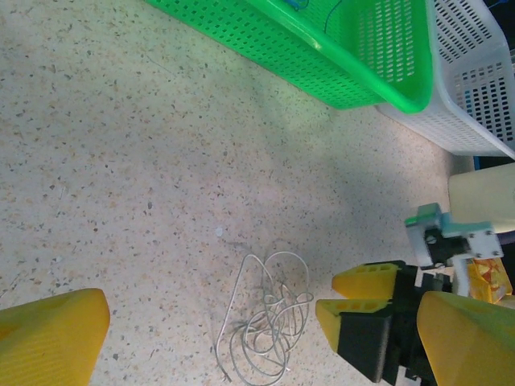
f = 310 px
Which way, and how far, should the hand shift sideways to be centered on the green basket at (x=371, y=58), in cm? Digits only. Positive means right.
14.1
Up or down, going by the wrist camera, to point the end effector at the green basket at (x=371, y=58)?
up
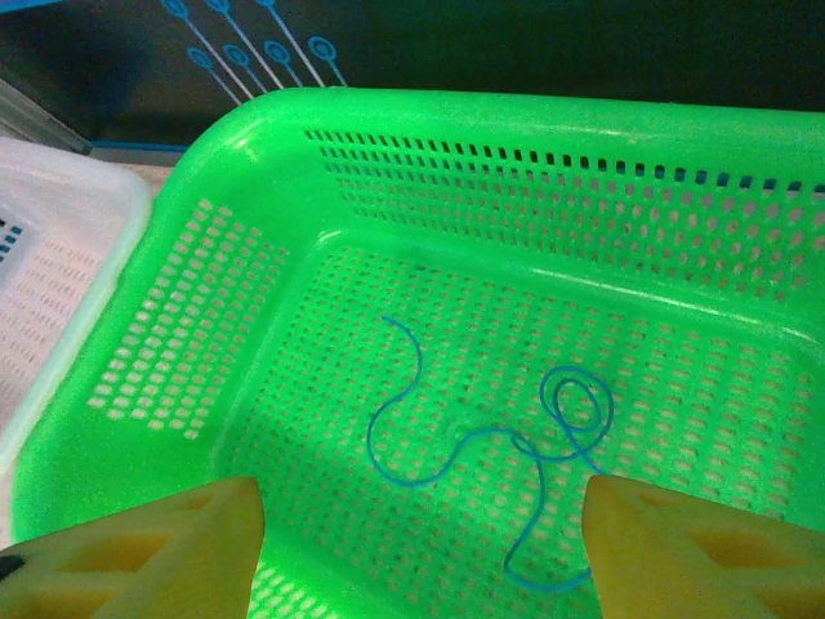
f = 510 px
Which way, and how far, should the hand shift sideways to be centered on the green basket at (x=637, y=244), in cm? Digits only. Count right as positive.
10.1
